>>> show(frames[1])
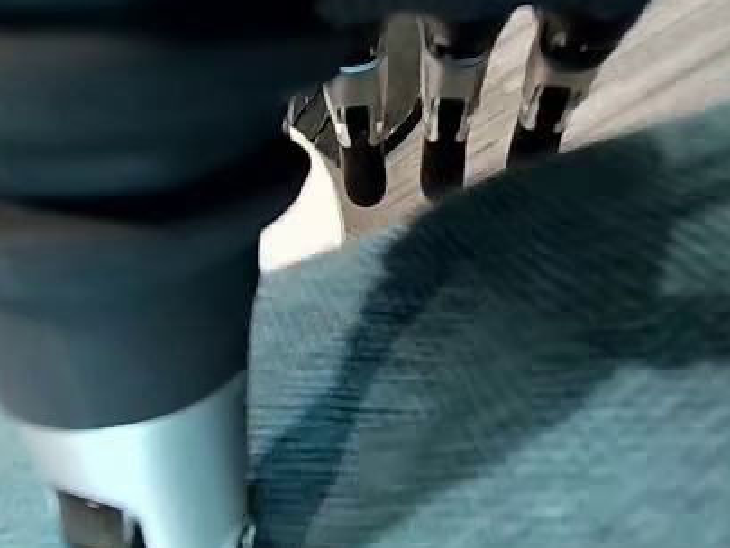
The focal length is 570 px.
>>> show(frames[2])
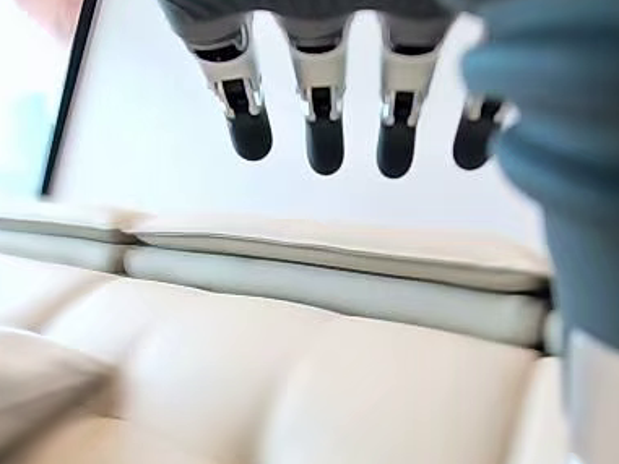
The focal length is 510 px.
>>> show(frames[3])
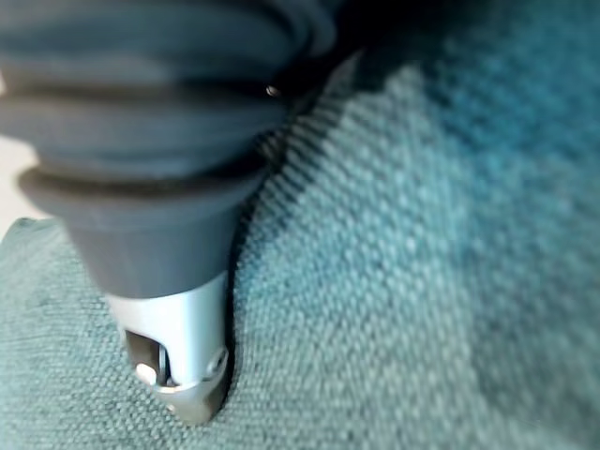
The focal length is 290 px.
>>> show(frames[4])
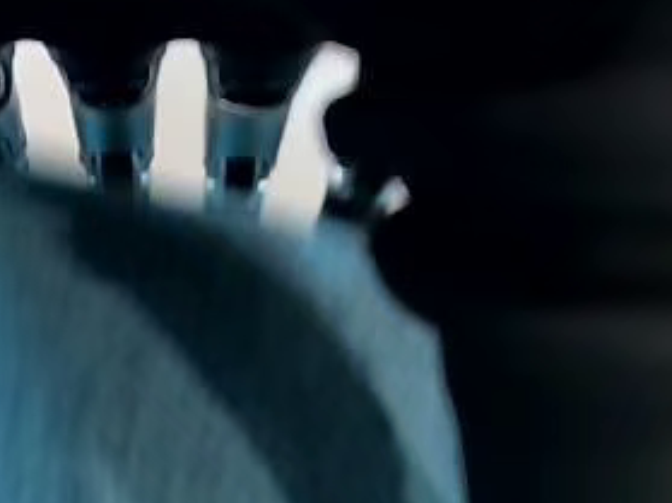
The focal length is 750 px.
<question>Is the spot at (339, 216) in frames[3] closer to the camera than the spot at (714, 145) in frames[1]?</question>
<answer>Yes</answer>
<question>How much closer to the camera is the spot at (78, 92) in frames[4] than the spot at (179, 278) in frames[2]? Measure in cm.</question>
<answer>70.3 centimeters</answer>
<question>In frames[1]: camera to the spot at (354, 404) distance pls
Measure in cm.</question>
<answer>9.4 centimeters</answer>
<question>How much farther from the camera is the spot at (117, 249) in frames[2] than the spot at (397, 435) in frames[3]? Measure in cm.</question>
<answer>88.5 centimeters</answer>
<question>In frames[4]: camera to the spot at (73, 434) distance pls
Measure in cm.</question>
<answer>10.5 centimeters</answer>
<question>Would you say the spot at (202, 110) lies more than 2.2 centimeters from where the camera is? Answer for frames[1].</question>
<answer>Yes</answer>
